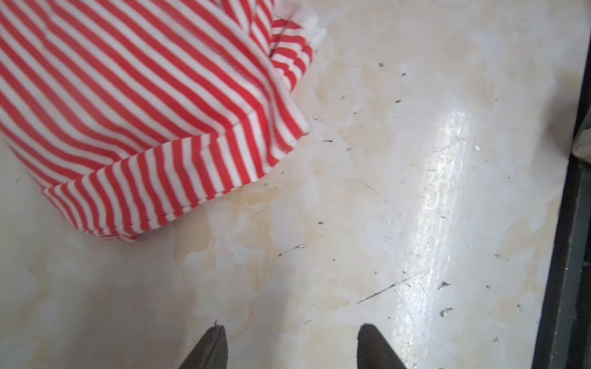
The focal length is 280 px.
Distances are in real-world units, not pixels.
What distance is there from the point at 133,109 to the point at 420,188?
6.70 inches

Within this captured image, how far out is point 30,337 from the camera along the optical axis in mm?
178

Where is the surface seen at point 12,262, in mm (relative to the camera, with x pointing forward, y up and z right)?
(185, -52, -200)

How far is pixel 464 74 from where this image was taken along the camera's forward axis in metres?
0.184

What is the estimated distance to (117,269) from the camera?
180 mm

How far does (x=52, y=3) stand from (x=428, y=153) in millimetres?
221

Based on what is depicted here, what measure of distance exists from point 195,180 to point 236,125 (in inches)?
1.36

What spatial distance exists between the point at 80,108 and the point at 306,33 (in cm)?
13.9

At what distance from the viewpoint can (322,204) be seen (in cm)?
17.8

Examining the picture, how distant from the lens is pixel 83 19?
0.444 feet

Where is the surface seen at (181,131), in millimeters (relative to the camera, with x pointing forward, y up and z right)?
(144, 26, -60)

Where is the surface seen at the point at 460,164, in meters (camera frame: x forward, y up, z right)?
(0.177, 0.012, 0.103)

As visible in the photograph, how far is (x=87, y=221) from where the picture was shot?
0.494ft

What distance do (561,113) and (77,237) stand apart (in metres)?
0.325

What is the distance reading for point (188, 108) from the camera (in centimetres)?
14.1

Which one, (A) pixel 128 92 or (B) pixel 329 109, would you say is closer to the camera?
(A) pixel 128 92

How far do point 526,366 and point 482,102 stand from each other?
0.490 feet

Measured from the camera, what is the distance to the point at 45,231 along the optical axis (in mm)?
187

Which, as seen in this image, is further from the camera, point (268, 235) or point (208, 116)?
point (268, 235)

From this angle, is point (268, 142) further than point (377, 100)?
No

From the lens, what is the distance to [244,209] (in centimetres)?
18.0
